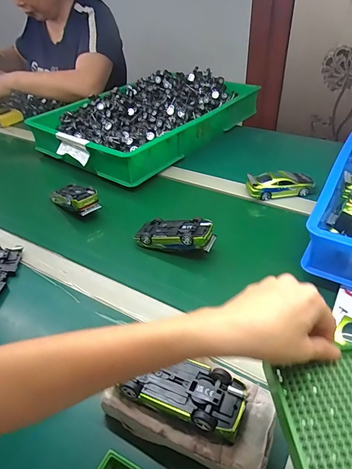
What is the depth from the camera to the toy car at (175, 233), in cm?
55.7
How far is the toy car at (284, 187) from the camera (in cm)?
66.7
